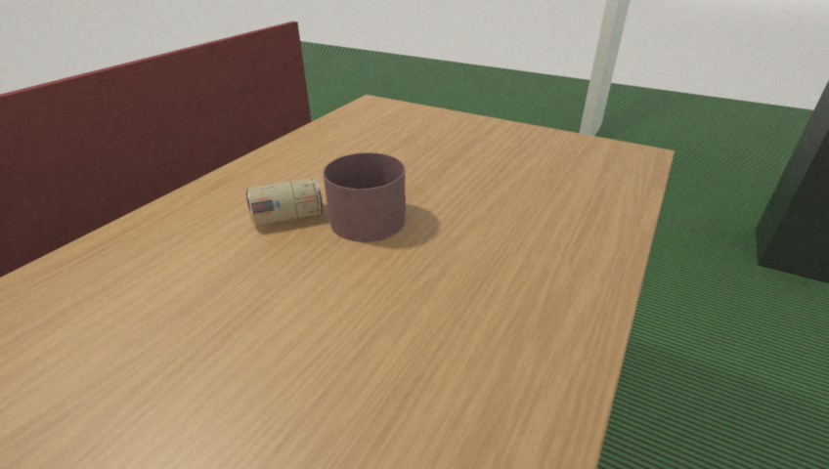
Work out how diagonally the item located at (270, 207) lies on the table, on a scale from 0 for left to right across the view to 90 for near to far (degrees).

Approximately 19°

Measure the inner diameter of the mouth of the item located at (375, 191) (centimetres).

Approximately 13.0 cm

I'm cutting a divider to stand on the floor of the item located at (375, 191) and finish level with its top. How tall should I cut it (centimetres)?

Approximately 9.7 cm

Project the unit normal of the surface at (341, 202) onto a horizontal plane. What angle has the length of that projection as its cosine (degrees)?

Approximately 0°

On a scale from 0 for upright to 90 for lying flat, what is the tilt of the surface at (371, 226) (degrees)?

Approximately 1°

